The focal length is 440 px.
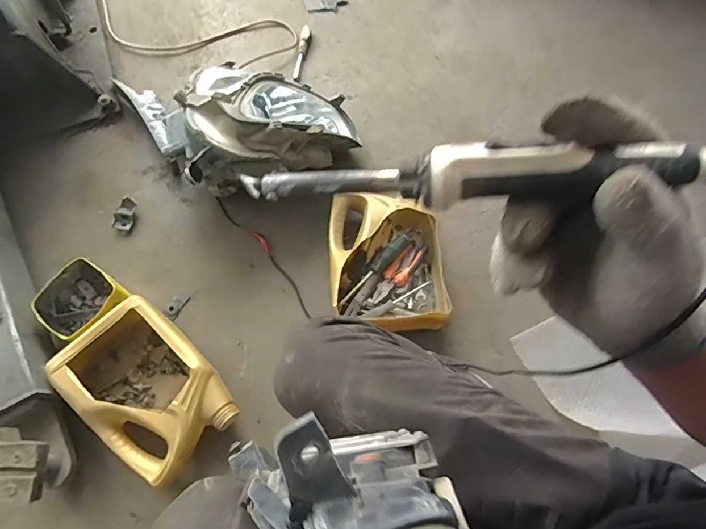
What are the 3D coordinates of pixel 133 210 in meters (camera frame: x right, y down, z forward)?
(-0.475, -0.113, 0.929)

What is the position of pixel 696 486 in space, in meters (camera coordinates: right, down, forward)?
(0.316, 0.207, 0.401)

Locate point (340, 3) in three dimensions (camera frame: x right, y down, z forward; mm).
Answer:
(-37, -671, 1201)

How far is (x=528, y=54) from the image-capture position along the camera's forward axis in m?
1.126

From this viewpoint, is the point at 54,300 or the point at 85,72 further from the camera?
the point at 85,72

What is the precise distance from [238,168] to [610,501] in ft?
2.486

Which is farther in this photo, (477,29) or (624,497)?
(477,29)

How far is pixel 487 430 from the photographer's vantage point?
0.382 metres

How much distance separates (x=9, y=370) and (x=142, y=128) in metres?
0.595

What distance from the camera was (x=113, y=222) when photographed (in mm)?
907

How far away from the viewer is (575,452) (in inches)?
15.64

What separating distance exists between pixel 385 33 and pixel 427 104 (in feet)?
0.833

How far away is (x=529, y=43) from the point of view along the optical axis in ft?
3.756

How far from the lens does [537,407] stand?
2.611 feet

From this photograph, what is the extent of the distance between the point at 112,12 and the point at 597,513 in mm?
1448

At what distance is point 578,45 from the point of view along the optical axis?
1.206 meters

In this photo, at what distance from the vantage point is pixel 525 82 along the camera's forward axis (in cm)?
109.2

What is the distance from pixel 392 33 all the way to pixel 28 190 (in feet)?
3.111

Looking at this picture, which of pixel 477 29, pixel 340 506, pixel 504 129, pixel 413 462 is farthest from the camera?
pixel 477 29

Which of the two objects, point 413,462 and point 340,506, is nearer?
point 340,506

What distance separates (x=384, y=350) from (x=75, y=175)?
89.9cm

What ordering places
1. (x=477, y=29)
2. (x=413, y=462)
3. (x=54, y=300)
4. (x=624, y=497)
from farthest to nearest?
(x=477, y=29), (x=54, y=300), (x=624, y=497), (x=413, y=462)

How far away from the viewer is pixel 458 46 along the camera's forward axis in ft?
3.707
